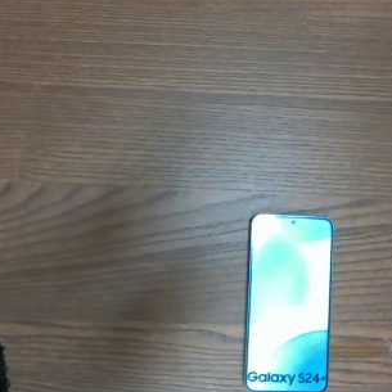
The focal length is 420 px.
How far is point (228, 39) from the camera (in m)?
0.389
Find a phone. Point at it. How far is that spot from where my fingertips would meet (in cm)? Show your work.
Where the fingertips would meet: pixel (202, 353), depth ≈ 9.5 cm
Phone: pixel (289, 303), depth ≈ 37.2 cm
Forward = object depth - fingertip depth = 37.2 - 9.5 = 27.7 cm
Right of the fingertips ≈ 7.5 cm
Down from the fingertips ≈ 5.4 cm
Total distance = √(forward² + right² + down²) = √(27.7² + 7.5² + 5.4²) = 29.2 cm
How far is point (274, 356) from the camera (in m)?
0.370
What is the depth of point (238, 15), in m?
0.391
